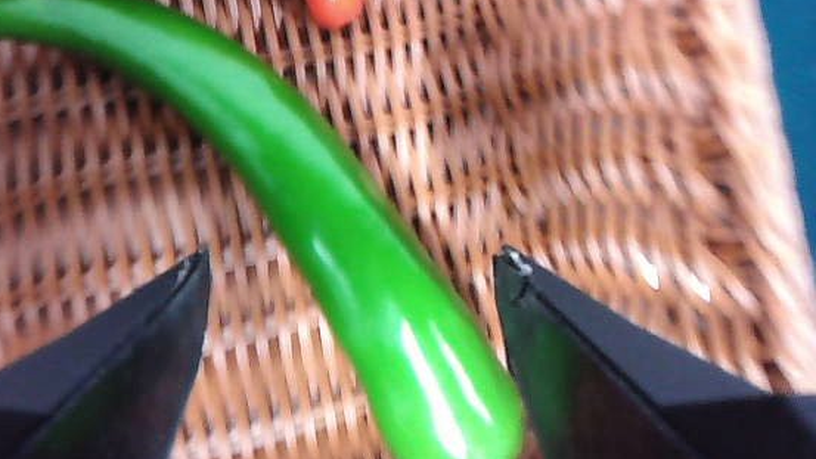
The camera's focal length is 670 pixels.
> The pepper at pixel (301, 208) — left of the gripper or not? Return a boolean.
True
